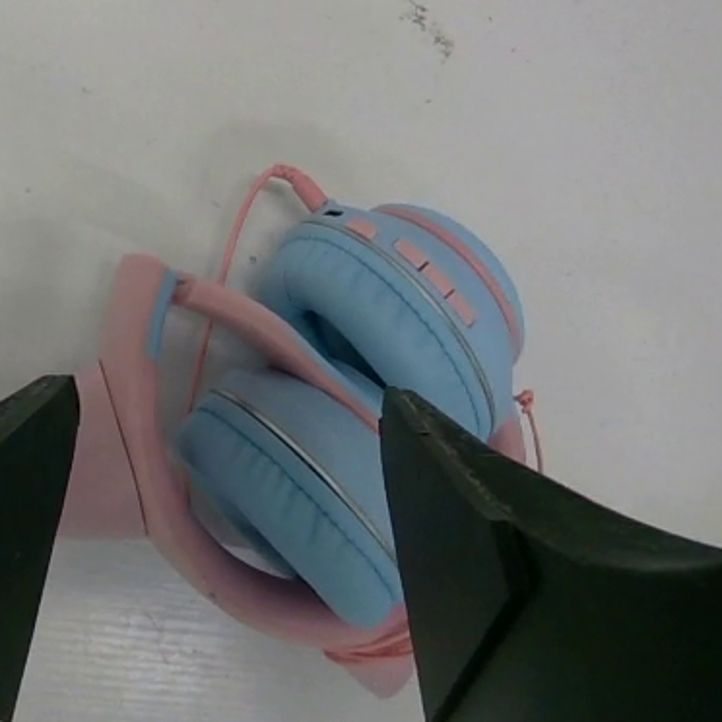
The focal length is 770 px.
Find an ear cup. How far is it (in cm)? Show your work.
Position in the image: (268, 445)
Opposite edges: (260, 549), (364, 427)
Apparent span = sqrt((364 - 260)^2 + (549 - 427)^2) = 160 px
Actual span ≈ 4.4 cm
Distance = focal length * actual span / apparent span = 770 * 4.4 / 160 = 21.2 cm
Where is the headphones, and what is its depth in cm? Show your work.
Position in the image: (381, 297)
Opposite edges: (204, 594), (402, 205)
Apparent span = sqrt((402 - 204)^2 + (594 - 205)^2) = 436 px
Actual span ≈ 12.4 cm
Distance = focal length * actual span / apparent span = 770 * 12.4 / 436 = 21.9 cm
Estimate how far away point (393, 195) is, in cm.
28.7
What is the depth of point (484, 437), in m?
0.219
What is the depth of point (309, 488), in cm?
19.5
